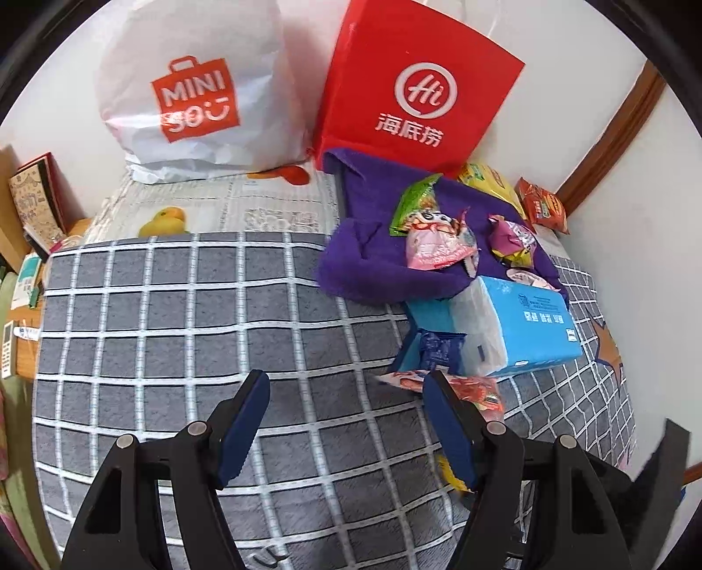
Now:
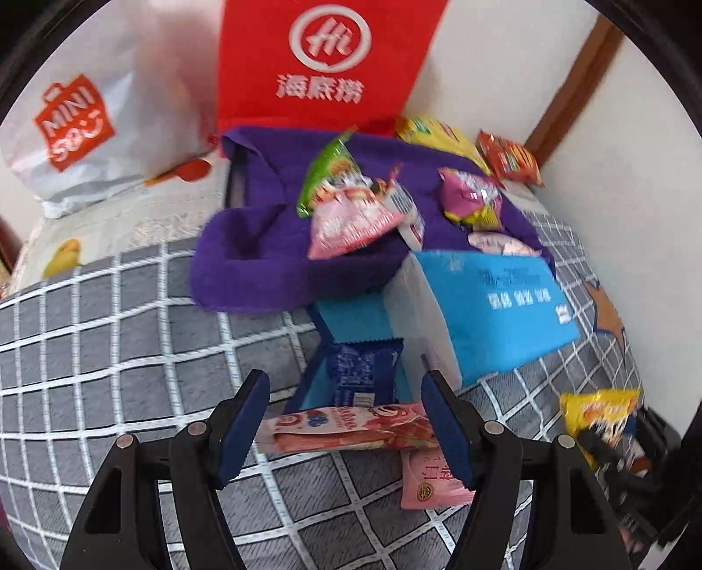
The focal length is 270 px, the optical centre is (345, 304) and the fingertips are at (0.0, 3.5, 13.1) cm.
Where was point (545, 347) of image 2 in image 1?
[557, 355]
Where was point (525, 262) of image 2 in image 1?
[549, 295]
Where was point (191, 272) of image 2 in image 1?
[321, 262]
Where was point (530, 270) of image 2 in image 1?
[551, 301]
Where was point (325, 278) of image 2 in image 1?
[420, 285]
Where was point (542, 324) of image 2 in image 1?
[556, 338]
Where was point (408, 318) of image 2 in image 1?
[470, 321]
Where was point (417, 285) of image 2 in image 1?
[481, 299]
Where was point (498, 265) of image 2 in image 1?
[531, 293]
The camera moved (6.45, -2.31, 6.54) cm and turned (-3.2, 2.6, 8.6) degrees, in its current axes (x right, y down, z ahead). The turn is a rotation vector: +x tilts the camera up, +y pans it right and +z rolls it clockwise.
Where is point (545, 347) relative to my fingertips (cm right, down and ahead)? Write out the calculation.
In image 1: (557, 355)
Lens distortion: too large to triangulate
Depth ≈ 14.8 cm
Right of the camera ≈ 13.8 cm
Down from the camera ≈ 3.0 cm
Offset = (right, down, depth) - fingertips = (13.8, 3.0, 14.8) - (0.0, 3.5, 13.1) = (13.8, -0.5, 1.7) cm
Would closing now pinch that exact spot? no
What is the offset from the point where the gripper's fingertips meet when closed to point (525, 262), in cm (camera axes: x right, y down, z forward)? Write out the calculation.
In image 1: (549, 295)
Lens distortion: too large to triangulate
Depth ≈ 18.1 cm
Right of the camera ≈ 14.5 cm
Down from the camera ≈ -3.4 cm
Offset = (right, down, depth) - fingertips = (14.5, -3.4, 18.1) - (0.0, 3.5, 13.1) = (14.5, -6.9, 5.0) cm
Would closing now pinch that exact spot? no
